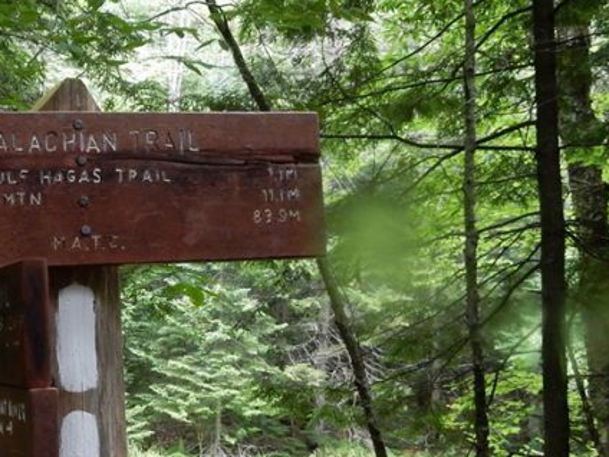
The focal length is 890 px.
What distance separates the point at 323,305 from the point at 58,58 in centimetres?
769

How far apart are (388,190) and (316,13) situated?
1.61 meters

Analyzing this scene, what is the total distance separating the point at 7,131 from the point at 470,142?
319cm

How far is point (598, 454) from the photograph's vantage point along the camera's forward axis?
7880 millimetres

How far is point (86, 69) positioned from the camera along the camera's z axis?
6399mm

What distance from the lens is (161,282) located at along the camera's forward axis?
6.22 meters

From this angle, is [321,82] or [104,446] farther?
[321,82]

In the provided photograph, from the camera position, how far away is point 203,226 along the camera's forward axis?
7.65 feet

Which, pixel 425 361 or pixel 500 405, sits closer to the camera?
pixel 425 361

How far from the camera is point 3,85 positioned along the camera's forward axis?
6698 millimetres

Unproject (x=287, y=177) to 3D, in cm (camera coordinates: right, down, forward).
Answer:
(-5, -14, 245)

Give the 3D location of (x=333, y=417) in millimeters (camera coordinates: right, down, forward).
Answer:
(169, 1164, 5500)

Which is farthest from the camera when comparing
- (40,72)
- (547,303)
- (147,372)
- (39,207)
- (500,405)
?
(147,372)

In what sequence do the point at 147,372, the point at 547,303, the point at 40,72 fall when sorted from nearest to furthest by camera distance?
the point at 547,303 < the point at 40,72 < the point at 147,372

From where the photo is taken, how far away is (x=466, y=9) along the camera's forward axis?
4.90 meters

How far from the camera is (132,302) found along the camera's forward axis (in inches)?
266

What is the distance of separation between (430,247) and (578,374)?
154 cm

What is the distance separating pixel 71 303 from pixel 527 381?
919 cm

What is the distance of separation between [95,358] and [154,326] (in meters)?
16.3

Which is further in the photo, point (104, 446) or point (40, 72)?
point (40, 72)

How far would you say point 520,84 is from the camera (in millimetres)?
7091

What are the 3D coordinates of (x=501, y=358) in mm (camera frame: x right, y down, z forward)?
(1281, 875, 6169)

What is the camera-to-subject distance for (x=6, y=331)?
6.57ft
